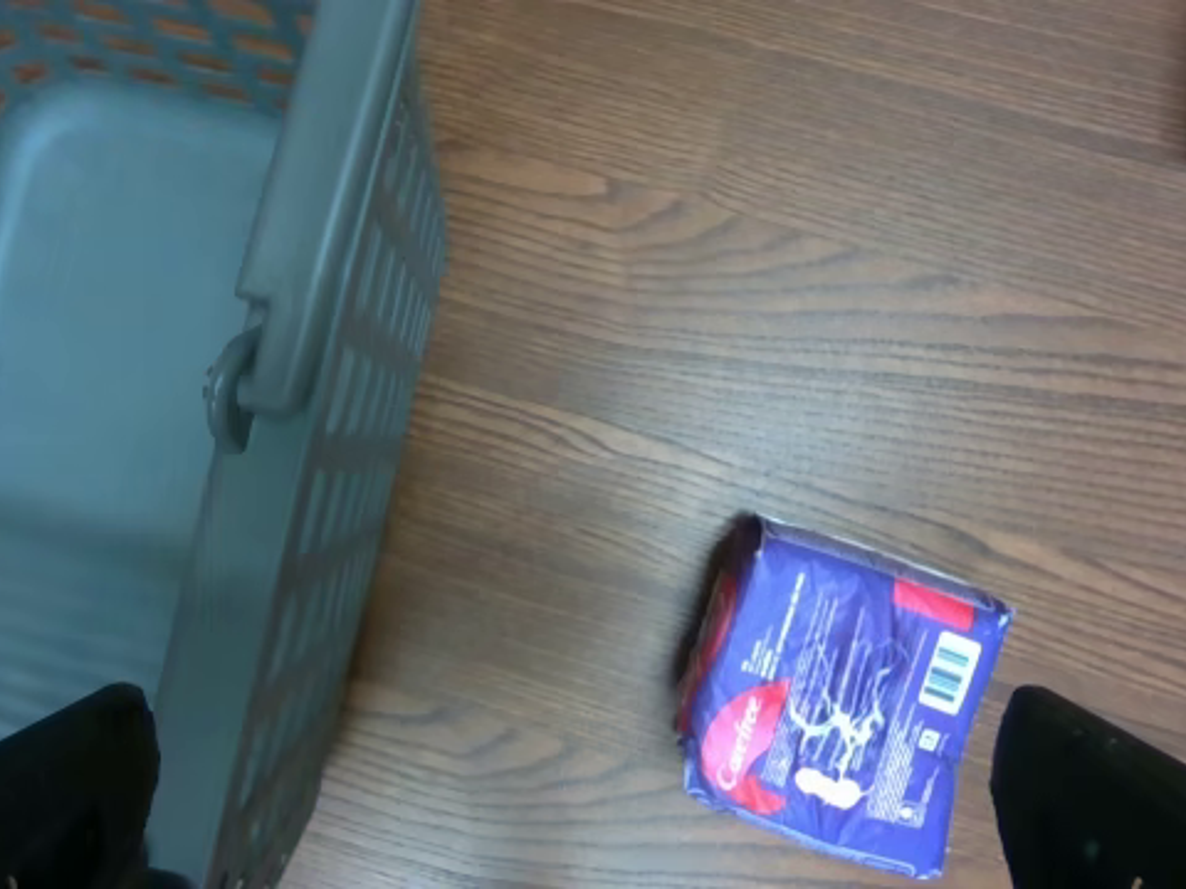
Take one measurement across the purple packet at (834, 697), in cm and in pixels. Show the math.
True size ≈ 13.0 cm
Opposite edges: (794, 839), (875, 554)
Size in the image = √((875 − 794)² + (839 − 554)²) = 296 px
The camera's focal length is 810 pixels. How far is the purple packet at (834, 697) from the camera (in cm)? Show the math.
Depth = focal length × true size ÷ size in the image = 810 × 13.0 ÷ 296 = 35.6 cm
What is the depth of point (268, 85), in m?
0.36
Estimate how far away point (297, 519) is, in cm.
19.8
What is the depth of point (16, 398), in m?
0.41
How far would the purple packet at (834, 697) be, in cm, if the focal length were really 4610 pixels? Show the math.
Depth = focal length × true size ÷ size in the image = 4610 × 13.0 ÷ 296 = 202.5 cm
